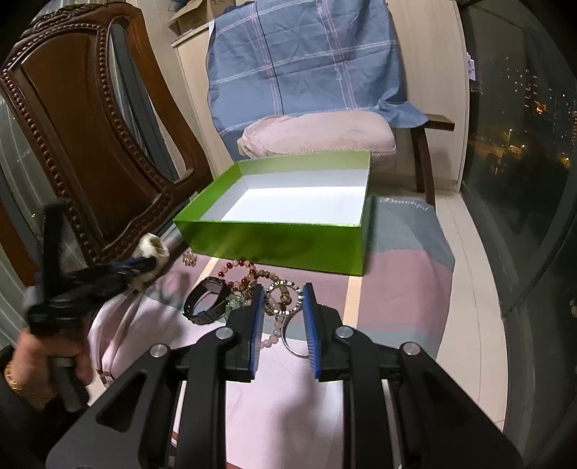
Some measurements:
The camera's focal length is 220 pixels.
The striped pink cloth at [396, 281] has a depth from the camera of 22.0 cm.
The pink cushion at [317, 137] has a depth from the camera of 43.3 cm.
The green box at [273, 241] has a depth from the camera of 25.6 cm.
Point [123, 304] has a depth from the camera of 25.9 cm.
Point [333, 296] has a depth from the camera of 23.4 cm.
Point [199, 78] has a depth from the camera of 101.9 cm.
